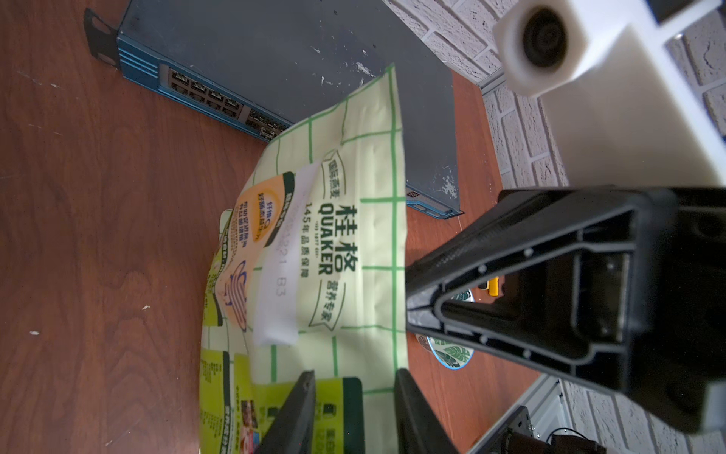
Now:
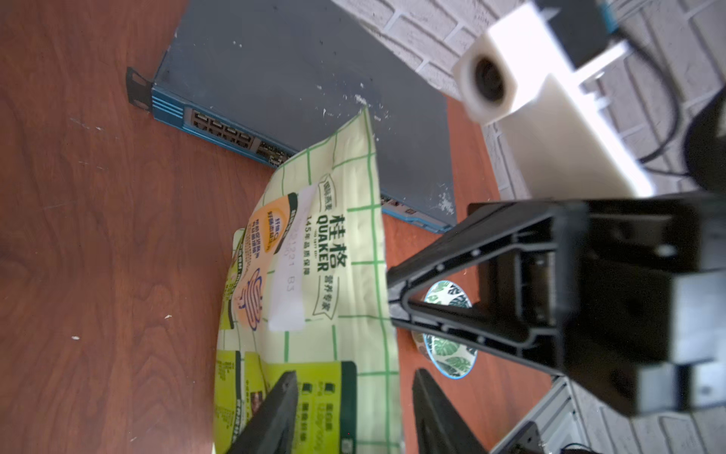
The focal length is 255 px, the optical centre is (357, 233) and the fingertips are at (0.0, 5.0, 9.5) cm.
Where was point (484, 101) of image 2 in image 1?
[532, 67]
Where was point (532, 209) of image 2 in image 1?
[605, 200]
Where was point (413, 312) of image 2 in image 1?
[446, 321]
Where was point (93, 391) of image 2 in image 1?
[58, 391]
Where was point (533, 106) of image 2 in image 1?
[595, 72]
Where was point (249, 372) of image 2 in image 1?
[239, 377]
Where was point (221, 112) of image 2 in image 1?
[204, 73]
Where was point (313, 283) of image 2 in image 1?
[312, 289]
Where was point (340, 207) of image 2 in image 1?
[350, 196]
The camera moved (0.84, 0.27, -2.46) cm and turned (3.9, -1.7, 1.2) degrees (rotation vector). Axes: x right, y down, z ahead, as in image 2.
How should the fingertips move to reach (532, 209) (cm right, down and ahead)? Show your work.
In image 1: (605, 200)
Lens distortion: small
Corrected for the turn = (605, 200) rotated by (-3.9, 1.7, -1.2) degrees = (618, 211)
Shift in x = 618 − 532 = 86 px
Pixels from centre = 618 − 357 = 261 px
Depth = (focal length × move right − pixels from centre × move ahead) ÷ shift = (255 × 0.84 − 261 × (-2.46)) ÷ 86 = (214.2 − (-642.06)) ÷ 86 = 856.26 ÷ 86 = 10.0 cm
Right of the camera = (x − centre x) × depth ÷ focal length = (532 − 357) × 10.0 ÷ 255 = 6.9 cm
Down from the camera = (y − centre y) × depth ÷ focal length = (209 − 233) × 10.0 ÷ 255 = -0.9 cm
Offset = (right, down, depth) − fingertips = (6.9, -0.9, 10.0) − (0.0, 5.0, 9.5) = (6.9, -5.9, 0.5) cm
Between the fingers? no
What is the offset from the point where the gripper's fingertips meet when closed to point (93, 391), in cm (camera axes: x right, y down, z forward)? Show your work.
In image 1: (58, 391)
Lens distortion: small
Corrected for the turn = (58, 391) rotated by (-3.9, 1.7, -1.2) degrees = (66, 416)
Shift in x = 66 − 93 = -27 px
Pixels from centre = 66 − 357 = -291 px
Depth = (focal length × move right − pixels from centre × move ahead) ÷ shift = (255 × 0.84 − (-291) × (-2.46)) ÷ (-27) = (214.2 − 715.86) ÷ (-27) = -501.66 ÷ (-27) = 18.6 cm
Right of the camera ≈ -19.4 cm
Down from the camera ≈ 10.7 cm
Offset = (right, down, depth) − fingertips = (-19.4, 10.7, 18.6) − (0.0, 5.0, 9.5) = (-19.4, 5.7, 9.1) cm
Between the fingers? no
